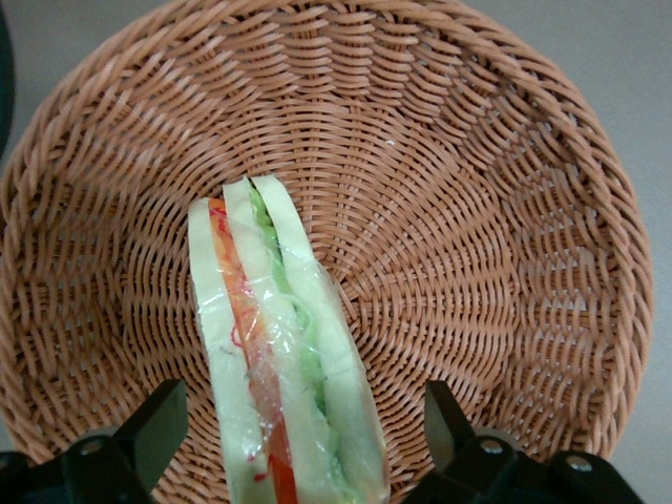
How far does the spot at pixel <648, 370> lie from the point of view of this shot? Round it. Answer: 24 cm.
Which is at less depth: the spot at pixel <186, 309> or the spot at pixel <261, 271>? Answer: The spot at pixel <261, 271>.
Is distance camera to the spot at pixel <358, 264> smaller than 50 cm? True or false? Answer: True.
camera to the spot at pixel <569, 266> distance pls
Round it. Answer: 19 cm.
